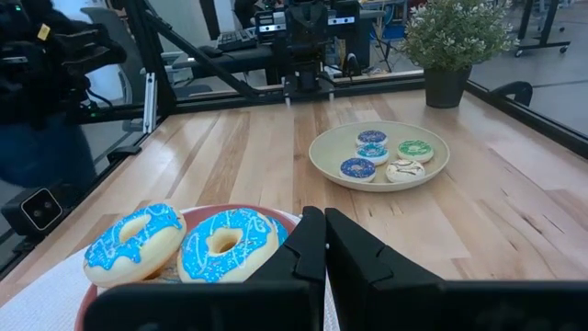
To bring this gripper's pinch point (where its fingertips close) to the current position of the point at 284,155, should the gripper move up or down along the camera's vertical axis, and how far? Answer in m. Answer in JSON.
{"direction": "up", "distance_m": 0.040}

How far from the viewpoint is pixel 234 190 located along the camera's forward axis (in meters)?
0.431

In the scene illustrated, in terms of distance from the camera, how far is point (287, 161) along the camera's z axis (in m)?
0.487

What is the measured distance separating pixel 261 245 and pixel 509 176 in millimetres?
349

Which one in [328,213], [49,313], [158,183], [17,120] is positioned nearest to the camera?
[328,213]

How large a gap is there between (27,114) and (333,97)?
0.694 meters

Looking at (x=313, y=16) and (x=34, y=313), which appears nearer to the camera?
(x=34, y=313)

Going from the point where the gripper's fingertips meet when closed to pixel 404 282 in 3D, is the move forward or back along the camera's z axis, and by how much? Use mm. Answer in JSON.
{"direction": "back", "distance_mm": 52}

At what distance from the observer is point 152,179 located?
0.484 meters

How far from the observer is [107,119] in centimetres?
75.3

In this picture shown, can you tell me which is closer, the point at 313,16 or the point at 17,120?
the point at 313,16

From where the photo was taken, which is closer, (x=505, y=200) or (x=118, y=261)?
(x=118, y=261)

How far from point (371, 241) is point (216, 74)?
72.1 centimetres

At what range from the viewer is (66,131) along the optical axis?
74.2 centimetres

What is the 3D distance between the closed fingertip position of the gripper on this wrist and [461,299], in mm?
75

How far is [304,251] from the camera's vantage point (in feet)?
0.234

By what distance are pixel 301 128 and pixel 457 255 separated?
378 millimetres

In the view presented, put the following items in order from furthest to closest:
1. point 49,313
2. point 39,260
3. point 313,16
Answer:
point 313,16
point 39,260
point 49,313

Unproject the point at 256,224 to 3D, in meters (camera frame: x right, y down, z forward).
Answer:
(-0.031, 0.047, 0.251)

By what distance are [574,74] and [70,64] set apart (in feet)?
14.775

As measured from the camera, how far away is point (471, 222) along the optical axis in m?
0.325

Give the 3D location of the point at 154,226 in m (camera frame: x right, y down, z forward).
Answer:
(-0.113, 0.047, 0.242)

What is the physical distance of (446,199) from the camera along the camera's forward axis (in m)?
0.363

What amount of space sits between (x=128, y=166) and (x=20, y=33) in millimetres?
393

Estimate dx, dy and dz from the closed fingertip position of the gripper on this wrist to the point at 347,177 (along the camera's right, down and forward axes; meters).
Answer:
(0.061, -0.006, 0.292)

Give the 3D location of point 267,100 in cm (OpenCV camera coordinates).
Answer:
(-6.6, -16.9, 74.8)

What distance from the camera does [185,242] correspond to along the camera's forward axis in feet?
0.813
